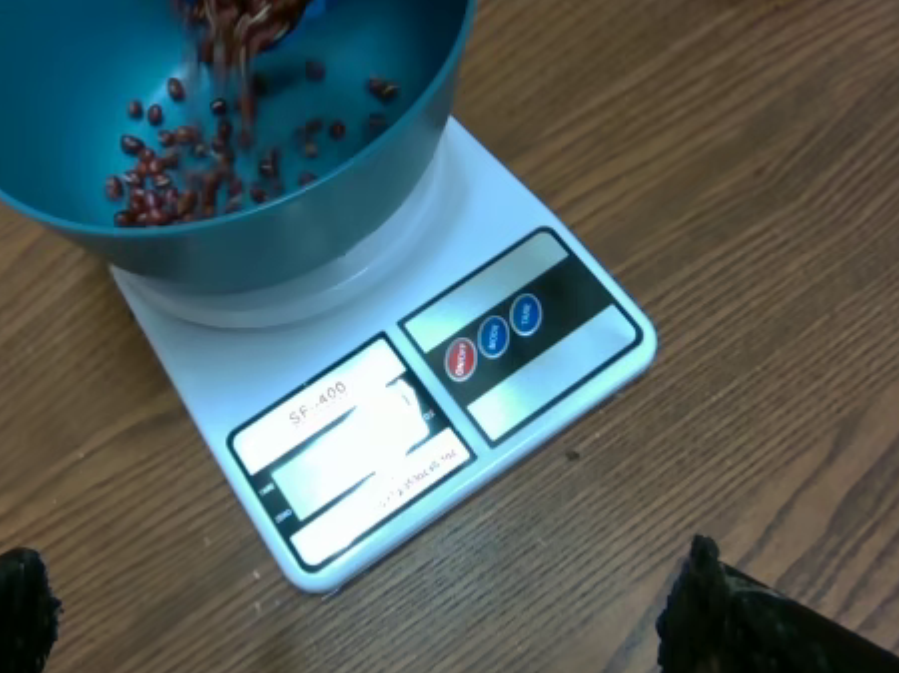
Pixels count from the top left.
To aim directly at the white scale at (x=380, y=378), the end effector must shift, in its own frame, down.
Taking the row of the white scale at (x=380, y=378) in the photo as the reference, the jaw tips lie below it.
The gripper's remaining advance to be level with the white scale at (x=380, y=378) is 13.1 centimetres.
